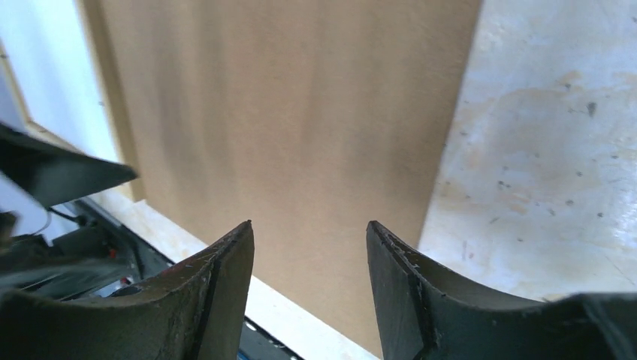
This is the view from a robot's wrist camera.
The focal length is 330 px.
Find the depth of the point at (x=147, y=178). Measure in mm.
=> About 350 mm
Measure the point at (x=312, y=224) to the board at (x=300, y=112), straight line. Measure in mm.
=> About 75 mm
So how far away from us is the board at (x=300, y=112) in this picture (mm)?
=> About 188 mm
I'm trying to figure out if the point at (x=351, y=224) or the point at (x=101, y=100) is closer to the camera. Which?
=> The point at (x=351, y=224)
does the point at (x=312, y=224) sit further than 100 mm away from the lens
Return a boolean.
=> True
